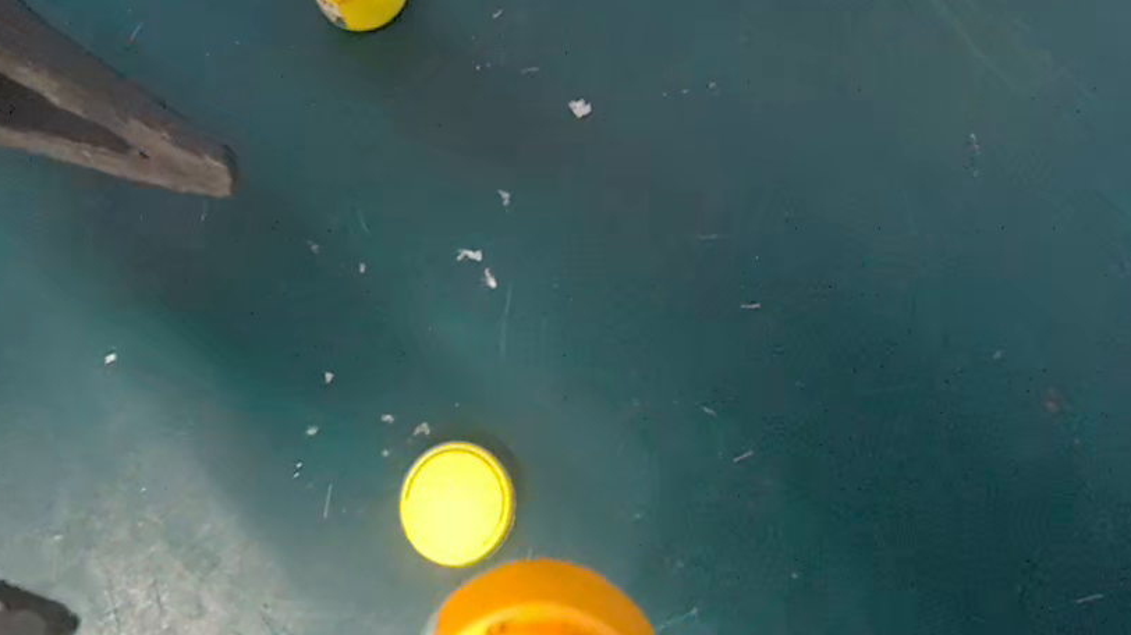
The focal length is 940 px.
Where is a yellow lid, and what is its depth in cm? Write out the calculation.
Location: (456, 504)
Edges: (400, 504), (513, 504)
Apparent size = 513 - 400 = 113 px
Physical size ~ 3.3 cm
Depth = focal length * physical size / apparent size = 940 * 3.3 / 113 = 27.5 cm
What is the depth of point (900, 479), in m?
0.281
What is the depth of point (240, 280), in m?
0.311
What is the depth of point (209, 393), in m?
0.301
